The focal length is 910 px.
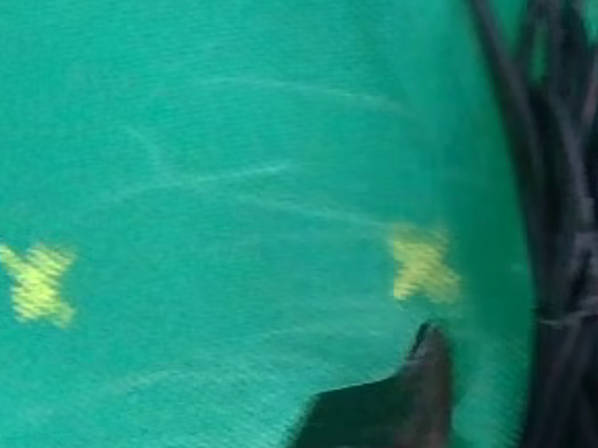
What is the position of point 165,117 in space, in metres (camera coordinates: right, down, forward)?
(-0.022, -0.018, 0.168)

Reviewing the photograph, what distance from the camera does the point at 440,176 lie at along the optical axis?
6.44 inches

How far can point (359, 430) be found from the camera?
12.9 cm

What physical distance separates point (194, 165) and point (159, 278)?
0.02 metres

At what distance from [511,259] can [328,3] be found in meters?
0.06

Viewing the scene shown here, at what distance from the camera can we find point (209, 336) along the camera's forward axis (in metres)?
0.17

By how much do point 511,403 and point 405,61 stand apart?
0.06m

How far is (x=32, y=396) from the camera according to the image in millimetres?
170

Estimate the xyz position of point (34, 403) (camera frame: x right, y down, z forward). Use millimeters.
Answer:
(-46, 32, 170)

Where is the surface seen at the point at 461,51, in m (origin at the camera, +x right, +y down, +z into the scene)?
(0.029, -0.031, 0.163)

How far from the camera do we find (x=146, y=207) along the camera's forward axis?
16.8cm

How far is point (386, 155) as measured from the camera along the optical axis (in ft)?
0.54

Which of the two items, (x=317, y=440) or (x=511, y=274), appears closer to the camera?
(x=317, y=440)

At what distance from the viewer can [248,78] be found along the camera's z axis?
6.56 inches

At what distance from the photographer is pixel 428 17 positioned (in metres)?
0.16

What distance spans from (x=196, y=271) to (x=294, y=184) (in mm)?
23

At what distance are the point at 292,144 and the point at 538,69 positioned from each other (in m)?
0.04

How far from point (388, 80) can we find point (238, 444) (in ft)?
0.23

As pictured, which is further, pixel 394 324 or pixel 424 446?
pixel 394 324

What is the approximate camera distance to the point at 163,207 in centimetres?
16.8
